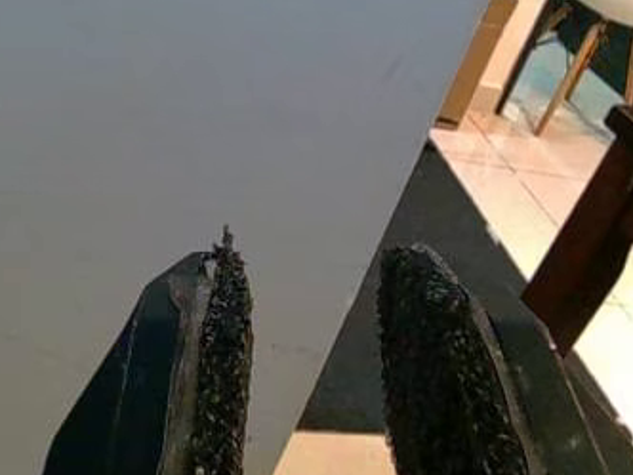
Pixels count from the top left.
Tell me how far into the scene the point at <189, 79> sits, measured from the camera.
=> 28.1 cm
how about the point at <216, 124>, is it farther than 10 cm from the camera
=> Yes
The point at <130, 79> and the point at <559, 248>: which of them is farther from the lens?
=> The point at <559, 248>
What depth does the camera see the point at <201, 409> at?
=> 7.7 cm
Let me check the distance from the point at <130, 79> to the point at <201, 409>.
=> 22.0 cm
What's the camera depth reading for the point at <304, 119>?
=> 30.3 cm
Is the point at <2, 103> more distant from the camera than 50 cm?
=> No
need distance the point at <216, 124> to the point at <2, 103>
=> 8.1 cm
